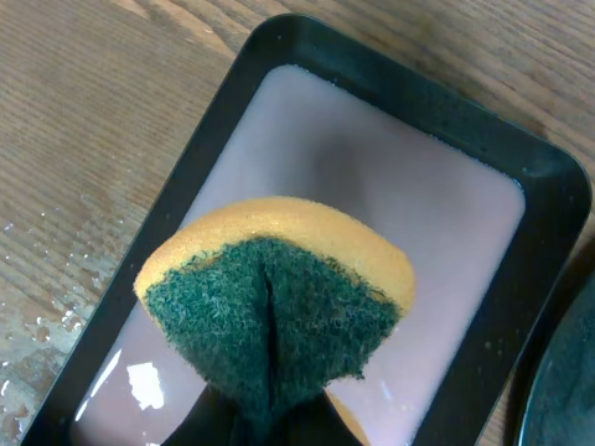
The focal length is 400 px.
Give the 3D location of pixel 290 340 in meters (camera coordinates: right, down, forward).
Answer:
(-0.001, 0.019, 0.067)

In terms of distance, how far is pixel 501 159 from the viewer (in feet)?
0.76

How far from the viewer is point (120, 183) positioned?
0.742 ft

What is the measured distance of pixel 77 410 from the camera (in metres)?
0.21

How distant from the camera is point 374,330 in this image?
0.07m

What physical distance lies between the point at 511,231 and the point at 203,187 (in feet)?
0.58

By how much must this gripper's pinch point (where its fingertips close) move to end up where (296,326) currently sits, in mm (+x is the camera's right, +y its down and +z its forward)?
(9, -17, -28)

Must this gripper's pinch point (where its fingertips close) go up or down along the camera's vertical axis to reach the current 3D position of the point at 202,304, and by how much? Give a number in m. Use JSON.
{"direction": "up", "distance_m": 0.021}

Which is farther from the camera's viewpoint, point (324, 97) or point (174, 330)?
point (324, 97)

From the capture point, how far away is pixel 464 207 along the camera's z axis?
23.8 cm

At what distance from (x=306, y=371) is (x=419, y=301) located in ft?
0.58

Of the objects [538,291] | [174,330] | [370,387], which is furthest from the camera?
[370,387]

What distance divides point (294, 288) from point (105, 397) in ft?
0.66

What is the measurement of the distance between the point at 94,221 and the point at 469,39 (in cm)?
24.8

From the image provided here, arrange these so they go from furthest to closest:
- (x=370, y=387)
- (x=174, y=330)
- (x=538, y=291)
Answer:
(x=370, y=387) > (x=538, y=291) > (x=174, y=330)

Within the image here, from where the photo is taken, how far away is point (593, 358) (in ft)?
0.78

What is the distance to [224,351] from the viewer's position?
0.07 m

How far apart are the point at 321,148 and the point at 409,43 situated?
85 mm

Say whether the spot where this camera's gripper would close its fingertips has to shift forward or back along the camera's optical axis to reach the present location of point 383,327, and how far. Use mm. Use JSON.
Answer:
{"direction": "back", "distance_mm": 29}

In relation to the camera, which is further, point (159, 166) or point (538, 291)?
point (159, 166)

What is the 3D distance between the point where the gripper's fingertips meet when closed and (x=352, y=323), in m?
0.04

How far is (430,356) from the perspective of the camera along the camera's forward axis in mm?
230

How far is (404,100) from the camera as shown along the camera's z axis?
224 millimetres

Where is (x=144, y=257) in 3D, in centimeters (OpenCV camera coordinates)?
(-7.9, 1.7, 20.0)

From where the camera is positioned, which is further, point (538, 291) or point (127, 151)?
point (127, 151)

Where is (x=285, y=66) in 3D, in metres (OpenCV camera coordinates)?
(-0.007, -0.092, 0.235)

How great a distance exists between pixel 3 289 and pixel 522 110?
0.32 metres
